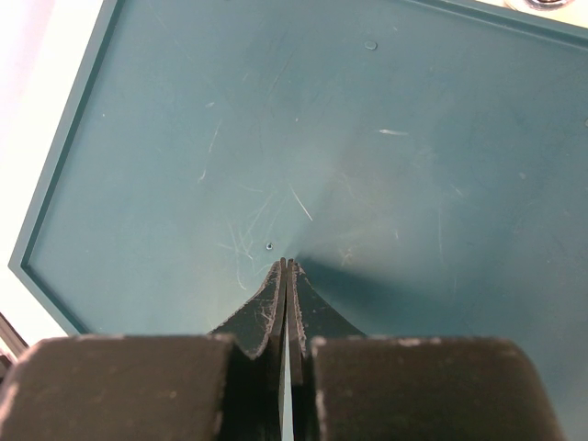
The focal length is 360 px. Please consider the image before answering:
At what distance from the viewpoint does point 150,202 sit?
7.45 inches

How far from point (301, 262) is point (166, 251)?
0.245 ft

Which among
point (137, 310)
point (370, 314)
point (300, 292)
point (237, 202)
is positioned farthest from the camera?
point (137, 310)

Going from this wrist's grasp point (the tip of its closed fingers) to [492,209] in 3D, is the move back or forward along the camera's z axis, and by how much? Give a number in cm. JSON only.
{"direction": "back", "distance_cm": 2.5}

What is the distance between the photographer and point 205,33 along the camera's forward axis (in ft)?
0.584

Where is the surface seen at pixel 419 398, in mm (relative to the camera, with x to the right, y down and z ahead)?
(11, 15, 30)

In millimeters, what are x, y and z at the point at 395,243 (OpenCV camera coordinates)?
(39, 8, 137)

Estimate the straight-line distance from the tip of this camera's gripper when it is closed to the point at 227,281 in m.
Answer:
0.035

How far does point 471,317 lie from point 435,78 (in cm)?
8.8

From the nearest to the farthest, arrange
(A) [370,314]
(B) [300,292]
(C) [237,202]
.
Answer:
(B) [300,292] < (A) [370,314] < (C) [237,202]

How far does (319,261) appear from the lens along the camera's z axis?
0.491 feet

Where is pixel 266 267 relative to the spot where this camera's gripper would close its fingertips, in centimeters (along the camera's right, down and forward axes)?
(-0.9, 0.0, 1.1)

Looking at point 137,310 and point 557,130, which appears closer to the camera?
point 557,130

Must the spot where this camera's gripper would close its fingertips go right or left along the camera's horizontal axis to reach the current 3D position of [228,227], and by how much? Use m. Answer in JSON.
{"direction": "left", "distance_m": 0.028}

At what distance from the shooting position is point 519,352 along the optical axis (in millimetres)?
34

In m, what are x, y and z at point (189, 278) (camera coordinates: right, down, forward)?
(-0.051, 0.028, 0.177)

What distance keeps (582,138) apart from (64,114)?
259 millimetres

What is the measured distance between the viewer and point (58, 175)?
222mm

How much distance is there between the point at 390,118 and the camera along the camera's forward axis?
14.0cm

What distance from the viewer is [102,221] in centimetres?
20.4

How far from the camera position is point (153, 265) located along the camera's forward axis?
0.614ft

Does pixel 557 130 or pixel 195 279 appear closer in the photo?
pixel 557 130

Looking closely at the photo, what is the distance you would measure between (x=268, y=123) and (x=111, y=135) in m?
0.102

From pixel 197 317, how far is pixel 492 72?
161 millimetres

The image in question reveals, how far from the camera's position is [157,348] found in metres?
0.034

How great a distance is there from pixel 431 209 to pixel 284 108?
2.97 inches

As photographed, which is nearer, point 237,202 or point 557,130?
point 557,130
